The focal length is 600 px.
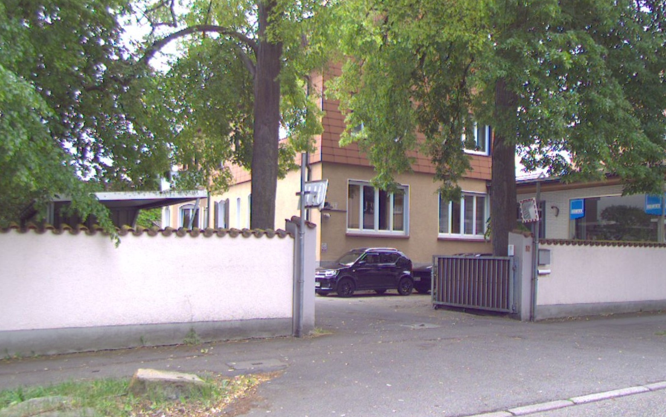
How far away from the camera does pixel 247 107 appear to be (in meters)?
13.1

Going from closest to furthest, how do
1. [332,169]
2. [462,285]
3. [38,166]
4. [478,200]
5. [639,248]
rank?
[38,166] → [462,285] → [639,248] → [332,169] → [478,200]

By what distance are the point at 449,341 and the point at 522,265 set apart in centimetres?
455

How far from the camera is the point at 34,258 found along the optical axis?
8.25 metres

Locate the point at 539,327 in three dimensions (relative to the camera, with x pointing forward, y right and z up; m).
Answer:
(11.23, 3.93, -2.19)

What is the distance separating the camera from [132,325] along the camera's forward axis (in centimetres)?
890

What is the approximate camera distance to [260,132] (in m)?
11.5

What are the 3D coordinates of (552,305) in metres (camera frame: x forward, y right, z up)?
(13.74, 5.12, -2.18)

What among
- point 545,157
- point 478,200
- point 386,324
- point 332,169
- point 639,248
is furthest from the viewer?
point 478,200

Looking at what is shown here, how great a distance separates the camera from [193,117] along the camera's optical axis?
496 inches

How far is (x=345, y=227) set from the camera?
21.9m

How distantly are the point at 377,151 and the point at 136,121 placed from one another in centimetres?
598

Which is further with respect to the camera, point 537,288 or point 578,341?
point 537,288

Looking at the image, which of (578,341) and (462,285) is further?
(462,285)

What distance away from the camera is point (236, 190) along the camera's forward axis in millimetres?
28176

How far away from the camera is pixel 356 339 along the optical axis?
9408 mm

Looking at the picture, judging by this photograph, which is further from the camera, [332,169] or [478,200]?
[478,200]

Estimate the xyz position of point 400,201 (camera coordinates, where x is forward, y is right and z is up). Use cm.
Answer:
(2327, 264, 27)

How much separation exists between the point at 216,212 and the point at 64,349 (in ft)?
73.5

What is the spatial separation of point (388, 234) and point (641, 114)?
1121 centimetres

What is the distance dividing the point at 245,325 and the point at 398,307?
5.66m

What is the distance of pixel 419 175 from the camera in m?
23.6

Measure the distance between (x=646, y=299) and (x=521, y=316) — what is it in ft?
16.6
